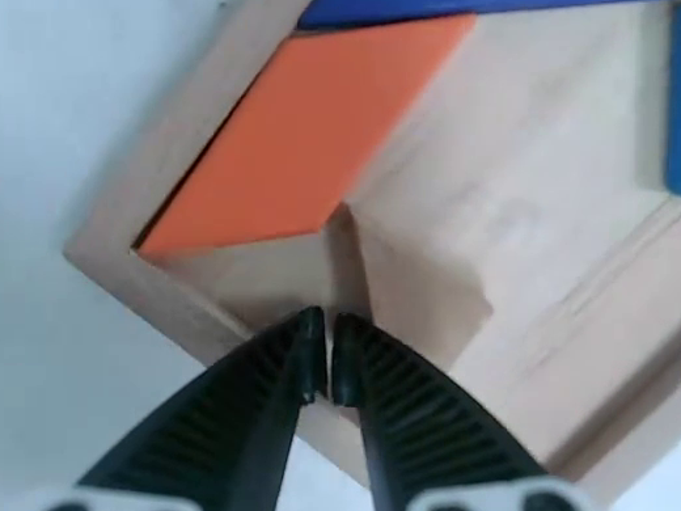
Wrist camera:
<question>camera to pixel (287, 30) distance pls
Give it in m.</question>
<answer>0.109 m</answer>
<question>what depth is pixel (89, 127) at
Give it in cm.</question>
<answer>12.1 cm</answer>
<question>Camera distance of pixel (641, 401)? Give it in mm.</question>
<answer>133 mm</answer>
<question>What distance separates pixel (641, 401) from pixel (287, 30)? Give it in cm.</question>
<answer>10.8 cm</answer>
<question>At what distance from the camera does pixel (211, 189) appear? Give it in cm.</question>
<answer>11.5 cm</answer>
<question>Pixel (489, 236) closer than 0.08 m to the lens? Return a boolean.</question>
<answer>false</answer>
